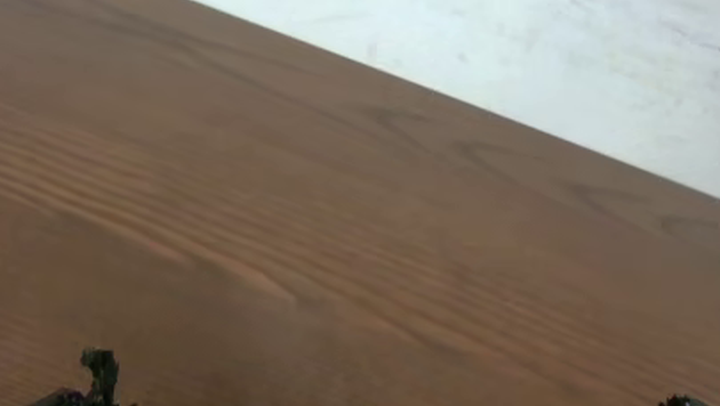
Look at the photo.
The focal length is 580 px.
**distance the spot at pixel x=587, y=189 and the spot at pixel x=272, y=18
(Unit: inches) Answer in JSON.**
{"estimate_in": 13.9}

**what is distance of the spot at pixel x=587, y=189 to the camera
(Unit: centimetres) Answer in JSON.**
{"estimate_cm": 53.1}

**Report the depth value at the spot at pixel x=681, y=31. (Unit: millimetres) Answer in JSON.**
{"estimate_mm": 528}

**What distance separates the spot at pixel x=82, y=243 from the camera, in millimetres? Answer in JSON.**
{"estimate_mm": 309}

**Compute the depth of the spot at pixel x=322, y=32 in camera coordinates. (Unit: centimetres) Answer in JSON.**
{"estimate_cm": 59.1}

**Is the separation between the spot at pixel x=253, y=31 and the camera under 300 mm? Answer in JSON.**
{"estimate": false}

